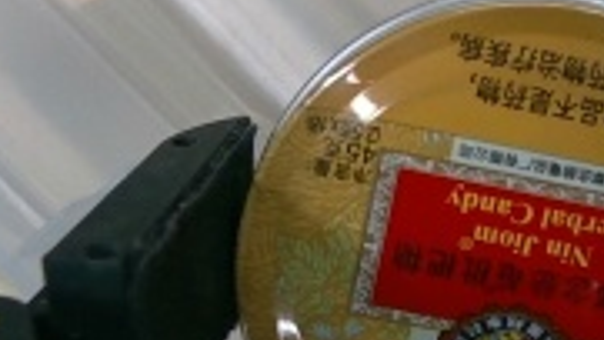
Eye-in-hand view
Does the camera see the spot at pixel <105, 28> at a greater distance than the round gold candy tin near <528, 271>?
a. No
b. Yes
b
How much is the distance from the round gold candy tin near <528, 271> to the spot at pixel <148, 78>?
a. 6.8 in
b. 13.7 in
a
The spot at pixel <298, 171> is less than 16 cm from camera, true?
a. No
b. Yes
b
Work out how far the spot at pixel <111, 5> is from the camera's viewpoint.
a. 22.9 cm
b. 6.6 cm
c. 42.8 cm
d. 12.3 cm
a
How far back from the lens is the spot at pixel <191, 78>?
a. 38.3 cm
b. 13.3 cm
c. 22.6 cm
c
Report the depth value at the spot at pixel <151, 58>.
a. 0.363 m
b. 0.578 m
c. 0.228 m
c
